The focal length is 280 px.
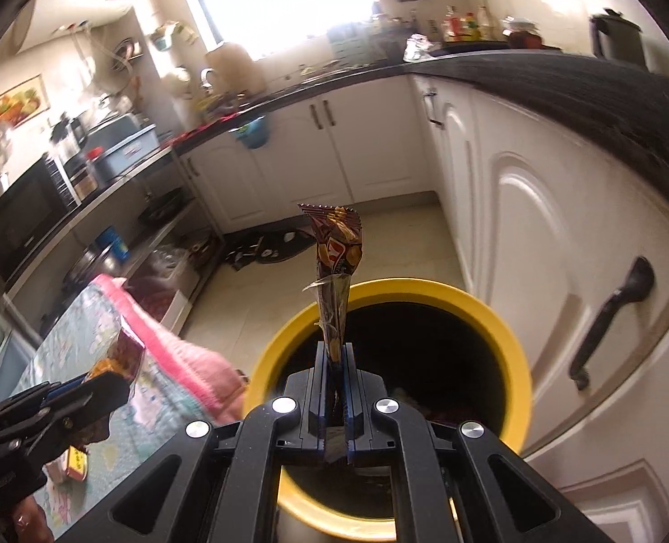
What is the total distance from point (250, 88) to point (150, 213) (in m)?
1.013

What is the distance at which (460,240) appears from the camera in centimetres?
79.6

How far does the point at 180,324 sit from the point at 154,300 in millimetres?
194

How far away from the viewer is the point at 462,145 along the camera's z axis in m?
0.503

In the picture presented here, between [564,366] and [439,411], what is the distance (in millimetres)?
209

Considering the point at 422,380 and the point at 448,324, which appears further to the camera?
the point at 422,380

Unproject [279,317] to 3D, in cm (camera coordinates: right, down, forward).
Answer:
(-22.5, 18.7, 110.4)

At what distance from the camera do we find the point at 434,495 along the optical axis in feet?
0.140

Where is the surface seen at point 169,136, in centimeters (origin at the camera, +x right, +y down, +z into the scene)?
(-101.0, -84.4, 133.7)

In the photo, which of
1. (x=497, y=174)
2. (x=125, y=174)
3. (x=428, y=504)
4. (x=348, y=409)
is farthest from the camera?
(x=125, y=174)

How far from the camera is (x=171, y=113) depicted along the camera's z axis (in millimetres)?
1363

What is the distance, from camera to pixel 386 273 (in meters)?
1.099

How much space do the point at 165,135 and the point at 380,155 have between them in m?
1.265

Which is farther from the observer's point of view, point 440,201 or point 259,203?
point 259,203

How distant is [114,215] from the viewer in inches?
47.85

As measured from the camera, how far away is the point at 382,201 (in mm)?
1379

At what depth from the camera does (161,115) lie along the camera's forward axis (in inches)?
53.55

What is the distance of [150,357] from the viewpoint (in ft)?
0.890

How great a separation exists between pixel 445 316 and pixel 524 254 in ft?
0.417

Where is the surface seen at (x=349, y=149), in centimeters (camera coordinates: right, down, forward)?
(6.8, -57.1, 121.2)

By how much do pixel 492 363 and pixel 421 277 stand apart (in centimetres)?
81.4

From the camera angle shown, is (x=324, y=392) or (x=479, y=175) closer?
(x=324, y=392)

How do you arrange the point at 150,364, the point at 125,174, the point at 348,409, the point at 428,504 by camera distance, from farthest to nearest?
the point at 125,174
the point at 150,364
the point at 348,409
the point at 428,504
